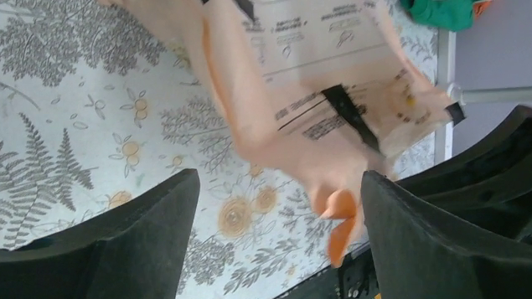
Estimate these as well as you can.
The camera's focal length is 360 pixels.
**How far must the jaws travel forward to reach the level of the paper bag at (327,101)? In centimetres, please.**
That'd be 11.5 cm.

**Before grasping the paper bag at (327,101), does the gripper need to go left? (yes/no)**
No

